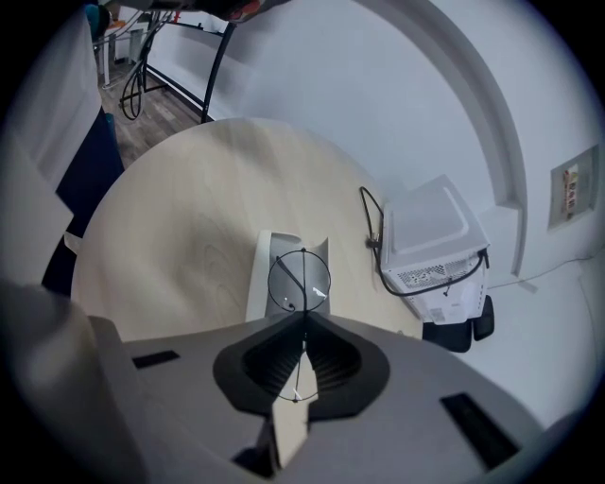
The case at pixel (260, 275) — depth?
~0.166 metres
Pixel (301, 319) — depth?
~0.098 metres
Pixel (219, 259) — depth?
~0.156 metres
